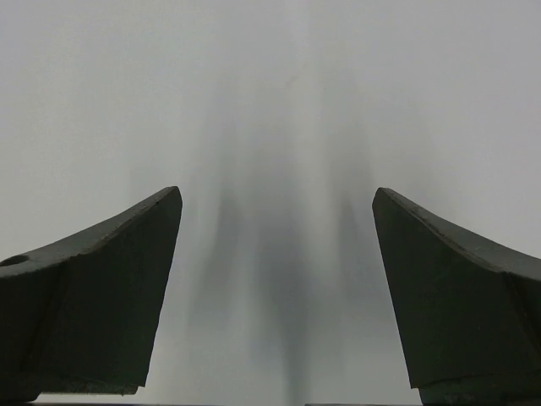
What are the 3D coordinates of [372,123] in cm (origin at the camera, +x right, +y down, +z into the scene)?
(6.8, -5.7, 23.0)

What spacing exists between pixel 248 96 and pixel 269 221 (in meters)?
0.101

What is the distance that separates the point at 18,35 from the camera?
30.8cm

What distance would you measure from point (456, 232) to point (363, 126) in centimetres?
15.0

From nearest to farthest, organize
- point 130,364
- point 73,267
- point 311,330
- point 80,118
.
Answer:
point 73,267
point 130,364
point 311,330
point 80,118

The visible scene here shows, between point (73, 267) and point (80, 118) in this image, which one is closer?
point (73, 267)

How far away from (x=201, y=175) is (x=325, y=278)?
0.107 meters

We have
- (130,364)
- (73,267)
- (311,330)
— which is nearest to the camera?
(73,267)

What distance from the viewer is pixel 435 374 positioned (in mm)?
92

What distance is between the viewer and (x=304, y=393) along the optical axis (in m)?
0.170

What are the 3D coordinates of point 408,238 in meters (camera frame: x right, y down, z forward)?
(0.044, 0.011, 0.109)

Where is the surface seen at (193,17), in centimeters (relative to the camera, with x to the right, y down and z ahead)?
(-7.1, -16.7, 29.1)

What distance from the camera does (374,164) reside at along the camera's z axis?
218mm

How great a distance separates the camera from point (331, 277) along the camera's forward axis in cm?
19.4

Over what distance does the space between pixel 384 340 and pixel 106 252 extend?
0.150 metres

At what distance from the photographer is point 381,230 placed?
13.5 cm

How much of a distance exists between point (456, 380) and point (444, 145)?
173 mm

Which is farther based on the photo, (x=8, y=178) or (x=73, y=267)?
(x=8, y=178)

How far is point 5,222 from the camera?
0.228 m

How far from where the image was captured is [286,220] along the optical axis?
21.1 cm

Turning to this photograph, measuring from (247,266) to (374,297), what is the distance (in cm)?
7.6

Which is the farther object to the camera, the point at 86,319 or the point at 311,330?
the point at 311,330

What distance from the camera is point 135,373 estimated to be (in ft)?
0.356
